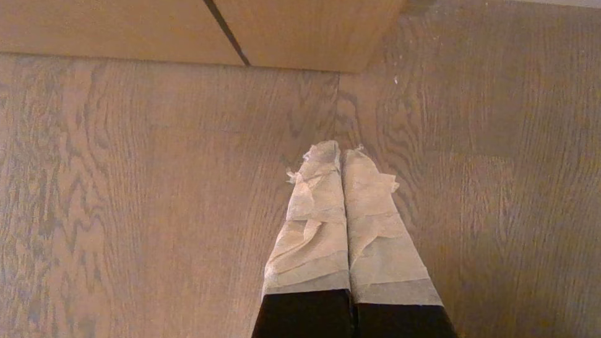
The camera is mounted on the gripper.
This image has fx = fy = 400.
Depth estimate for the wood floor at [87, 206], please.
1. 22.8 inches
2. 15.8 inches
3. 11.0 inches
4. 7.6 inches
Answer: 1. 22.8 inches
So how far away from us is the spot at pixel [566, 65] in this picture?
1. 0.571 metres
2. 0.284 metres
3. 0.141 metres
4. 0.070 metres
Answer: 1. 0.571 metres
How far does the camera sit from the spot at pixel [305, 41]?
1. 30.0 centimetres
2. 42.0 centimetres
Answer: 2. 42.0 centimetres
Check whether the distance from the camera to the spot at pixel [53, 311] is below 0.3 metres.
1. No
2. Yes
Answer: 1. No
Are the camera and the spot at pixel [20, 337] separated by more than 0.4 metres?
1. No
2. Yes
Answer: 2. Yes
